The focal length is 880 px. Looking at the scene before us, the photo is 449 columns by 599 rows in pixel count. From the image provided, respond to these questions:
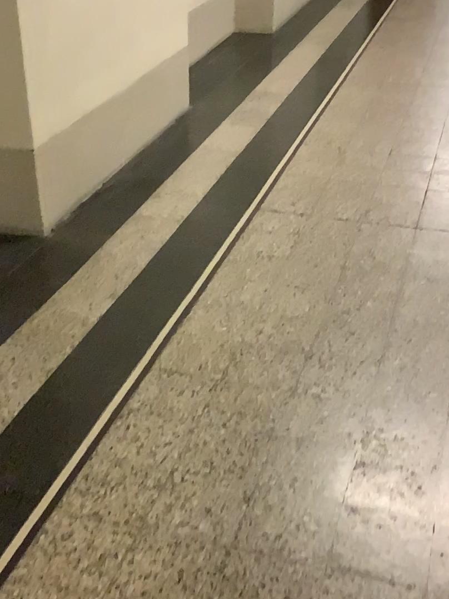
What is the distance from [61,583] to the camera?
5.62 ft

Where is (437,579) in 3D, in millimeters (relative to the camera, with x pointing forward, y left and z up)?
(1738, -426, -561)

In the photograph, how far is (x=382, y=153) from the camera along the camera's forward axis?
13.1 feet

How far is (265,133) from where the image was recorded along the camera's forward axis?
4.23 metres

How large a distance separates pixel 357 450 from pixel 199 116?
2.70 meters

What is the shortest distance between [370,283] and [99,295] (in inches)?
34.3

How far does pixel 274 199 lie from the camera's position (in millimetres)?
3507

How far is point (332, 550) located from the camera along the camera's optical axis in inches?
71.1

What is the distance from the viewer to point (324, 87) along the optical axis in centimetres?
492

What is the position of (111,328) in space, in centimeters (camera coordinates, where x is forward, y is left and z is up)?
(259, 33, -9)

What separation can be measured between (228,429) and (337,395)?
0.32 metres

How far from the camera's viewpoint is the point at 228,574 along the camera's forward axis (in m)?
1.74

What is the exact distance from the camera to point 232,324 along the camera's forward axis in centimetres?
262

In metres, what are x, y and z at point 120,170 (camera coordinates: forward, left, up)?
(3.79, 0.44, 0.54)

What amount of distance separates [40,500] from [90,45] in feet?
6.59

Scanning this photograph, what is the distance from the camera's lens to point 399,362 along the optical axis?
8.03 feet
